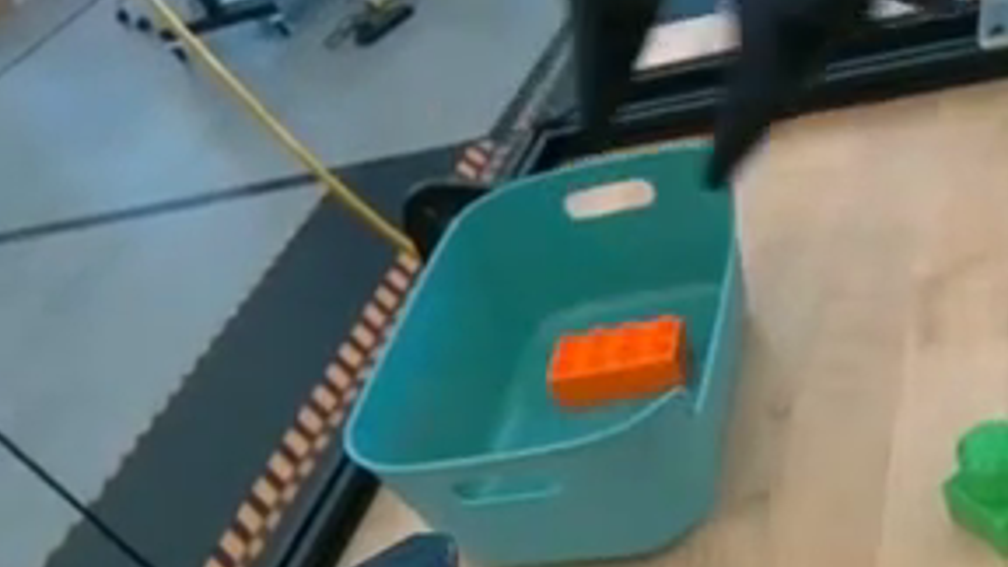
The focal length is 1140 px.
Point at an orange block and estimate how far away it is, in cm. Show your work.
Location: (614, 362)
Edge pixels: (547, 377), (685, 351)
Size in pixels = sqrt((685 - 547)^2 + (377 - 351)^2) = 140 px
True size ≈ 6.9 cm
Distance = focal length * true size / size in pixels = 1140 * 6.9 / 140 = 56.2 cm
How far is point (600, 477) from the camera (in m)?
0.422
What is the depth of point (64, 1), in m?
5.688
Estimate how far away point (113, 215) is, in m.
3.568
